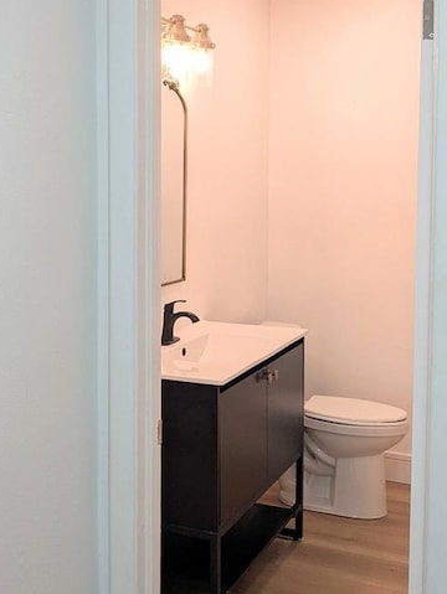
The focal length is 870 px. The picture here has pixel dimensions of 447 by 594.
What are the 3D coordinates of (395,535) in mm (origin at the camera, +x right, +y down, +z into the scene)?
(746, 1037, 3945)

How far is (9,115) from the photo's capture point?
66.2 inches

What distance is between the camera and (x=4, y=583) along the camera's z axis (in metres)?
1.77

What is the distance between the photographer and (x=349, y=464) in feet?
13.4

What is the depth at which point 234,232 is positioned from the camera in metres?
4.19

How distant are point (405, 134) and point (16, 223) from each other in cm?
301

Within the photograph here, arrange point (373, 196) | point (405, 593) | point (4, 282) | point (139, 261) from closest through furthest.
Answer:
point (4, 282) → point (139, 261) → point (405, 593) → point (373, 196)

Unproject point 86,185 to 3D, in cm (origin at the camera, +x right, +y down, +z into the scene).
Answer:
(-32, -26, 196)

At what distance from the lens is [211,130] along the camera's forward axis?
3854 millimetres

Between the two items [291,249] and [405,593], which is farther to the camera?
[291,249]

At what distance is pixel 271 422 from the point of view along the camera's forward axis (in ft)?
11.1

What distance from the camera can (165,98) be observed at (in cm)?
339

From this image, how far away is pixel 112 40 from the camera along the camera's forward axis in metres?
1.94

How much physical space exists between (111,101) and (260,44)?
2613 mm

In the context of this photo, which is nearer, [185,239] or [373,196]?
[185,239]

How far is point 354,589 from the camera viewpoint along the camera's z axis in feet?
11.2

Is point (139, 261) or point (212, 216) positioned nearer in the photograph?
point (139, 261)

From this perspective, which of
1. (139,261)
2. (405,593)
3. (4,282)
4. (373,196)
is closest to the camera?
(4,282)

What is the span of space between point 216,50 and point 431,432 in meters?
2.55

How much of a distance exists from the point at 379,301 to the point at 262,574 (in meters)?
1.58

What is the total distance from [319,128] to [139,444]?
281 centimetres

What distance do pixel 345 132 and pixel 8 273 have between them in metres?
3.04

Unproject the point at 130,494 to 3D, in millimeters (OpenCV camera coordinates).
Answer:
(-220, 464, 2071)
